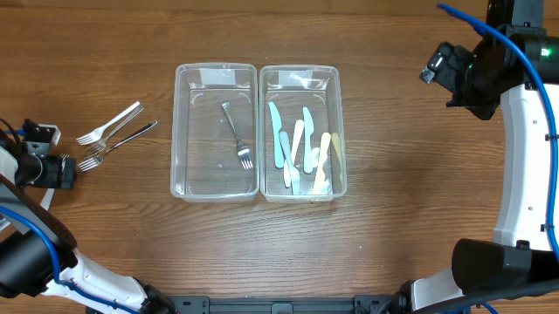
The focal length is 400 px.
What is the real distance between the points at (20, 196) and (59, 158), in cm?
36.2
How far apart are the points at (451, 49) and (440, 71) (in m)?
0.043
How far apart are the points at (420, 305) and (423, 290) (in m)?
0.025
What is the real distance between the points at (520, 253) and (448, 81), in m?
0.299
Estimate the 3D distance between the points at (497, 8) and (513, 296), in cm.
36.8
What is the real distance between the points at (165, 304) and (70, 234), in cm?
26.5
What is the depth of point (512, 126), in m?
0.456
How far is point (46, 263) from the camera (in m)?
0.477
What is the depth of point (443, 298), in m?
0.590
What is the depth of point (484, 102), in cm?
62.0
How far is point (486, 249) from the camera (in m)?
0.444
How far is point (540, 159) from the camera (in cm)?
42.4
